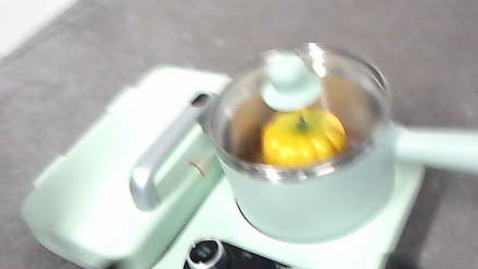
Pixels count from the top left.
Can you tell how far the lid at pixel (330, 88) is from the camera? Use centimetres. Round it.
The depth is 46 centimetres.
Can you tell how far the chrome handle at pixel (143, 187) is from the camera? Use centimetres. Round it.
The depth is 44 centimetres.
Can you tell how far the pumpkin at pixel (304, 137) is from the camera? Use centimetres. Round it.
The depth is 46 centimetres.
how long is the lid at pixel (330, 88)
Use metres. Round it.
Somewhere around 0.16 metres.
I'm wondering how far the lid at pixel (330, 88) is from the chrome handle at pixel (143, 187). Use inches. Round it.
~8 inches
